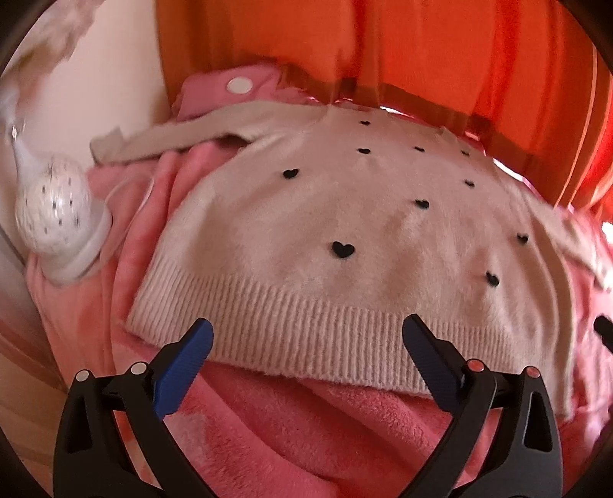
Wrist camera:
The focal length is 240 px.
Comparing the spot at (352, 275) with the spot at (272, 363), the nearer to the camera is the spot at (272, 363).
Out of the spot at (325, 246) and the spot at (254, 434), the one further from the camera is the spot at (325, 246).
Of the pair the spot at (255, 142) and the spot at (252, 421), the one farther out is the spot at (255, 142).
